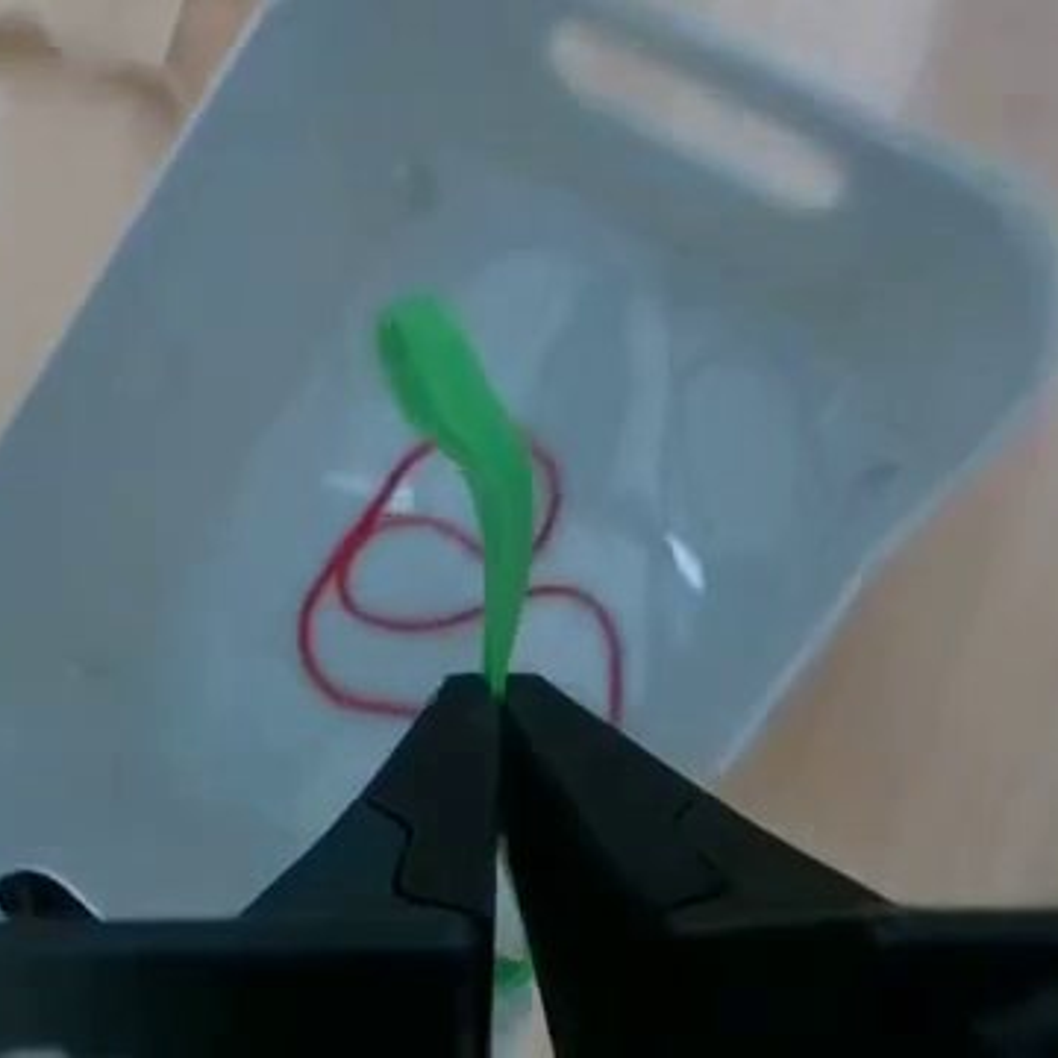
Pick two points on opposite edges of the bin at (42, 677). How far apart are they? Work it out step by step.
Real size ≈ 16.0 cm
Edge pixels: (78, 321), (756, 727)
Apparent size = √((756 - 78)² + (727 - 321)²) = 790 px
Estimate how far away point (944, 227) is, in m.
0.146
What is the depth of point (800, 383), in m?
0.207
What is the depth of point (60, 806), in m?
0.205
